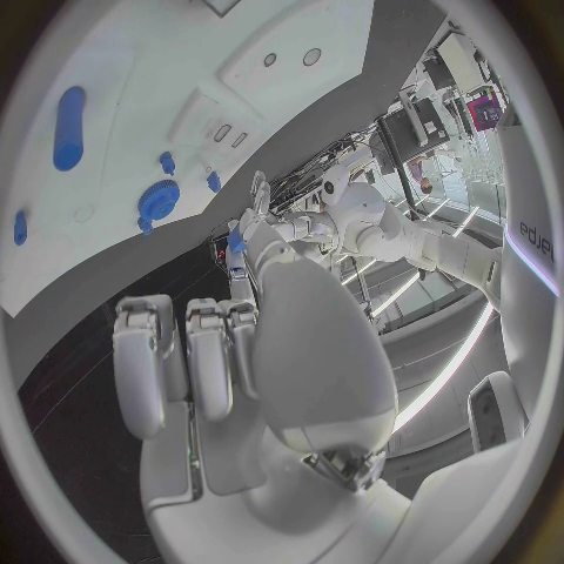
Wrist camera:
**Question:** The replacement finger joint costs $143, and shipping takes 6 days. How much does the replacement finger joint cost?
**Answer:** $143

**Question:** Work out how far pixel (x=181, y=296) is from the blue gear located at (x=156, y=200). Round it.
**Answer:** 28 in

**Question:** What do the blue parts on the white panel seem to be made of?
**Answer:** Plastic

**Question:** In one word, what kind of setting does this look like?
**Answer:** Lab

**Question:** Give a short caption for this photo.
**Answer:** Robot hand near blue parts on a white board

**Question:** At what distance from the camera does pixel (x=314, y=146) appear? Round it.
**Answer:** 16 in

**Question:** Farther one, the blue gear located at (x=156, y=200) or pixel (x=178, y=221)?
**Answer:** pixel (x=178, y=221)

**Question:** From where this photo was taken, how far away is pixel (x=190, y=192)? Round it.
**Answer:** 9 in

